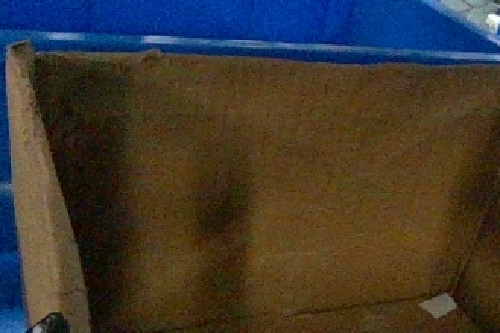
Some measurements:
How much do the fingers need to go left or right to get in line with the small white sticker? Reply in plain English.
Just about 119 mm right.
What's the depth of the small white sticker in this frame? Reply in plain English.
Somewhere near 464 mm.
